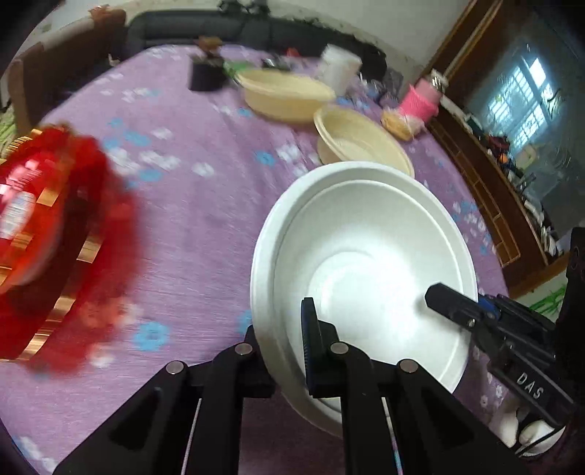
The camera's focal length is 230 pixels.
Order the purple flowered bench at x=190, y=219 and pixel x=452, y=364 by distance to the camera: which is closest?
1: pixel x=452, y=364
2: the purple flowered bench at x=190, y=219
1: pixel x=452, y=364
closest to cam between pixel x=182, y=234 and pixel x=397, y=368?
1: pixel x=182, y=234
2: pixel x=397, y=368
2: pixel x=397, y=368
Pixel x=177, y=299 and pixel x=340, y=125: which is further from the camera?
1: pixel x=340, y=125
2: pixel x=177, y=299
1: pixel x=340, y=125
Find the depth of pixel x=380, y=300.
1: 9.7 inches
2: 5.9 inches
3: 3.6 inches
2: 5.9 inches
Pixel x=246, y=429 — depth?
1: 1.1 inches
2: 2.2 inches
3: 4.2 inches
3: 4.2 inches
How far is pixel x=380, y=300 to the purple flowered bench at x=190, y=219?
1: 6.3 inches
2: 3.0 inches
1: 6.3 inches
